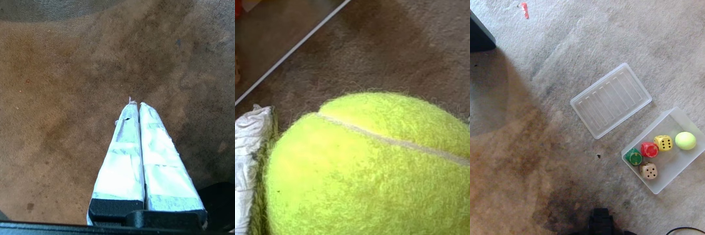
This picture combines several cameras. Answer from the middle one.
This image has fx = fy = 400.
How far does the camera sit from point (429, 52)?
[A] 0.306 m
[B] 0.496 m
B
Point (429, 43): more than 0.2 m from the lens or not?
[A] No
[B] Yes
B
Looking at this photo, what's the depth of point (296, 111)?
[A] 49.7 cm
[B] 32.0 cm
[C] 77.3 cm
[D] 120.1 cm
A
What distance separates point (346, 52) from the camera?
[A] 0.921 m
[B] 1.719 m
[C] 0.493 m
C
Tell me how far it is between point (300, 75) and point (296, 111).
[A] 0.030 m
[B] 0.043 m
B
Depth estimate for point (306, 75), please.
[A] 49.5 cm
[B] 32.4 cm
A
